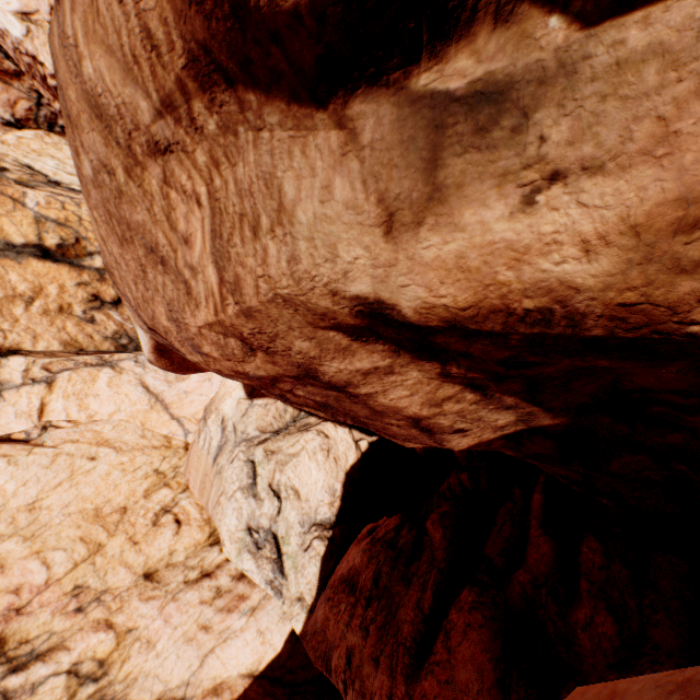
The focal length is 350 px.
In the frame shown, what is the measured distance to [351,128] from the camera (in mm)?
2457

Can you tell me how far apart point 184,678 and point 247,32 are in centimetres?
1630

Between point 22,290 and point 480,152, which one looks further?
point 22,290

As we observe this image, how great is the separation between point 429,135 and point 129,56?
106 inches

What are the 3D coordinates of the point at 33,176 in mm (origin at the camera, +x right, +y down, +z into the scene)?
(-22292, -12205, 24641)

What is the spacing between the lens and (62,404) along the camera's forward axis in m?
17.7

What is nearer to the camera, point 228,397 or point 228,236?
point 228,236

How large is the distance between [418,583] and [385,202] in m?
9.36

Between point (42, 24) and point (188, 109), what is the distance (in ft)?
96.8

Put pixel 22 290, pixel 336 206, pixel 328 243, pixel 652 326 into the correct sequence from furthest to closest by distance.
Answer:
pixel 22 290 > pixel 328 243 > pixel 336 206 > pixel 652 326

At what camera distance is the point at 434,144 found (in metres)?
2.21

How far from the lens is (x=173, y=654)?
1175cm

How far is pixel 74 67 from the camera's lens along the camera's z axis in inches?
135

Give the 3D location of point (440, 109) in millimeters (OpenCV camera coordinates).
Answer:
(568, -1513, 2205)

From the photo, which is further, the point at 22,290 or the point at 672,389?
the point at 22,290

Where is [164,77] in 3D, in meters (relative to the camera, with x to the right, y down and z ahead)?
(-1.53, -2.25, 2.89)

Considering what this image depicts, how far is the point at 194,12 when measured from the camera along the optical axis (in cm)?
240

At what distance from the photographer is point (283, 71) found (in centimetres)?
244

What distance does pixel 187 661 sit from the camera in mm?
11562

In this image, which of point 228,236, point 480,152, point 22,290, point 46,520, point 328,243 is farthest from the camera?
point 22,290

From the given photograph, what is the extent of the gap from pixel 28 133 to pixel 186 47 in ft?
132

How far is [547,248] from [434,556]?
9.28m

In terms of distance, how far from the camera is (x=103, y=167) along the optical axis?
392 cm
